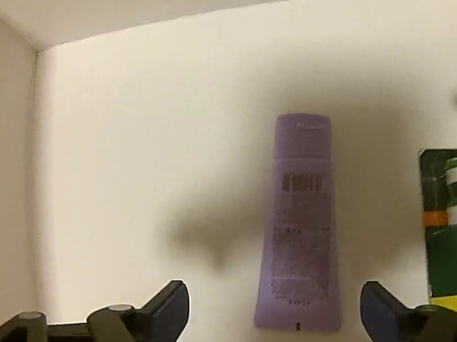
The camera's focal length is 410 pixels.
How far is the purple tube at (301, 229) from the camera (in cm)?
21.1
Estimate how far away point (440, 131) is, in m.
0.23
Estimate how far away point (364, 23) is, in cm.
23.9
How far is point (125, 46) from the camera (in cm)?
24.3
